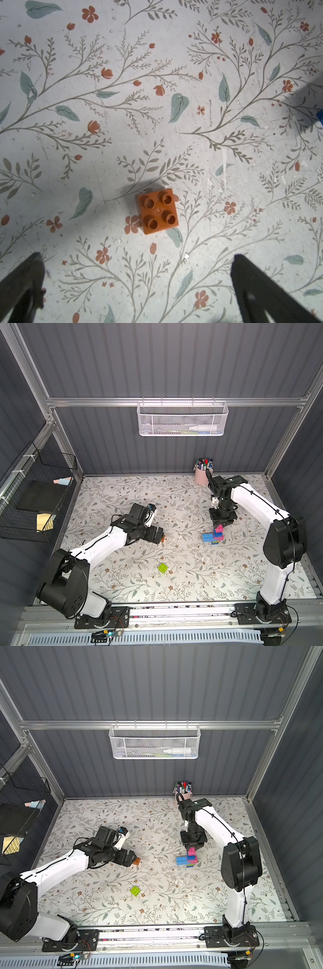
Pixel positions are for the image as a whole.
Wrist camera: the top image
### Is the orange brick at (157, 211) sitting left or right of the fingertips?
right

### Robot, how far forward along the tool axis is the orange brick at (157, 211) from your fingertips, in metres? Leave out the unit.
0.060

